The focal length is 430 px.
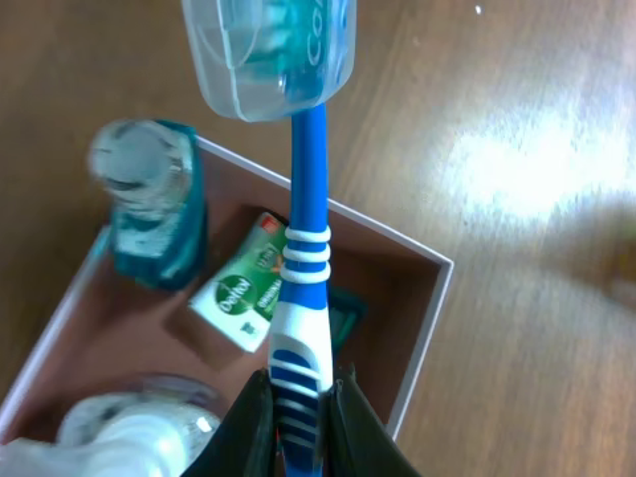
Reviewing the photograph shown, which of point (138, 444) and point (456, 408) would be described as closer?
point (138, 444)

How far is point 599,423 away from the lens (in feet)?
1.197

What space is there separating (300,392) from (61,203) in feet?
0.975

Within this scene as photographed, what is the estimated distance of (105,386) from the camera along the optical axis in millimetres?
294

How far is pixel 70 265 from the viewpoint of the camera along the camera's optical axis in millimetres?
305

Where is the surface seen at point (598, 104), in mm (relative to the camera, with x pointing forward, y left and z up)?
(430, -277, 133)

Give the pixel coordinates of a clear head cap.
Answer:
(268, 53)

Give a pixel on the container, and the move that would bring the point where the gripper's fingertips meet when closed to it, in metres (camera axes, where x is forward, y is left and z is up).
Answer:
(424,331), offset (0.164, -0.067, -0.022)

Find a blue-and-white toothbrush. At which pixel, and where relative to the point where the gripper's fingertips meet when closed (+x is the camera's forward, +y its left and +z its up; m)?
(302,266), offset (-0.006, 0.000, 0.028)

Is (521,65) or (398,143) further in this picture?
(521,65)

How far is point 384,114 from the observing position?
38.0 cm

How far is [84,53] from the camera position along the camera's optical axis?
0.336 meters

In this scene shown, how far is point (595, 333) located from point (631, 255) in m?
0.086

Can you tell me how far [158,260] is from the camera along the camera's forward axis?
191mm

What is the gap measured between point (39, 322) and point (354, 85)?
1.019 ft

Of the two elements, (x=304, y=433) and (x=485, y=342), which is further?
(x=485, y=342)

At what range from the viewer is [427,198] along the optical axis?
373mm

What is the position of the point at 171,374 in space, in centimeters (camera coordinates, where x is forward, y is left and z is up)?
(30.4, 10.5, -9.7)

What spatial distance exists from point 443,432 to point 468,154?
0.236 meters

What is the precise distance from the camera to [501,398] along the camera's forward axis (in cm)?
35.2
